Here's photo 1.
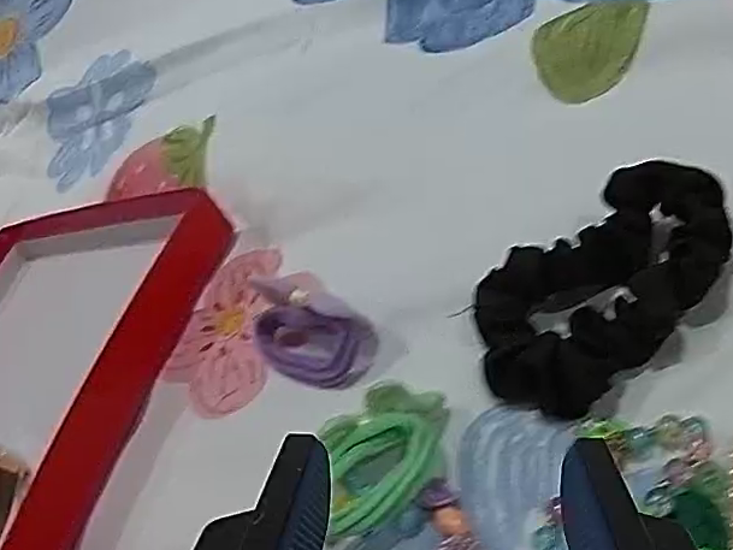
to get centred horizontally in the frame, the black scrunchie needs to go left.
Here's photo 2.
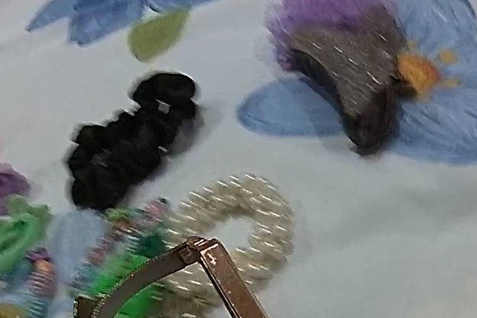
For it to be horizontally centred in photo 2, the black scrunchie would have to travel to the right.
